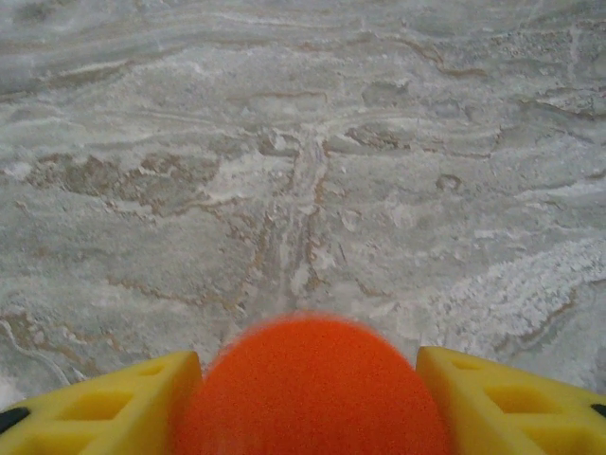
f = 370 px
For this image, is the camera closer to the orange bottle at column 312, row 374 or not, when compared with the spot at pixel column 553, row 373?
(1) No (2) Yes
(2)

